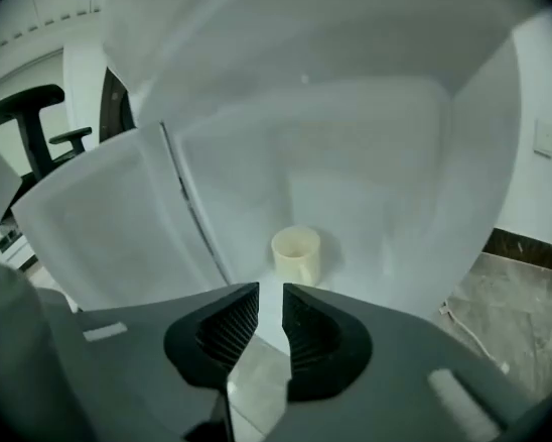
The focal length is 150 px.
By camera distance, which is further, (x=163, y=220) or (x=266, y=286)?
(x=266, y=286)

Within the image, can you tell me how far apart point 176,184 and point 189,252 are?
0.11 meters

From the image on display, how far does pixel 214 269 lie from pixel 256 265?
0.08 m

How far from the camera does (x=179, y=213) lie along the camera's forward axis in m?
0.18

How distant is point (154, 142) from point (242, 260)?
0.748 ft

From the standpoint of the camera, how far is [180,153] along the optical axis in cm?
15.1

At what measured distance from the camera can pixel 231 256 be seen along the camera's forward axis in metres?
0.26

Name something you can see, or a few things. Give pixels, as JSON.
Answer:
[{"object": "cream cup", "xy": [297, 255]}]

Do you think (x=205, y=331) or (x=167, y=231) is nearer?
(x=205, y=331)

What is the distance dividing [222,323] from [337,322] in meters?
0.06

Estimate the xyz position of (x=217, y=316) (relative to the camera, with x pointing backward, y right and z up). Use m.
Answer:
(-0.065, -0.028, -0.046)

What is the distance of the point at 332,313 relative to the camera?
0.07m

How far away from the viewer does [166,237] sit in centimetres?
18.8

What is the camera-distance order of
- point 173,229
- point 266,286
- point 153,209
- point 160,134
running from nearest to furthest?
point 160,134 < point 153,209 < point 173,229 < point 266,286

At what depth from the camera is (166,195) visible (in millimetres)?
162

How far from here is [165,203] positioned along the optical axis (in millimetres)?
166

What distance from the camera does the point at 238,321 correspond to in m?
0.08

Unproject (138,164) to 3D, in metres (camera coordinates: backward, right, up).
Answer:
(-0.131, -0.158, 0.062)
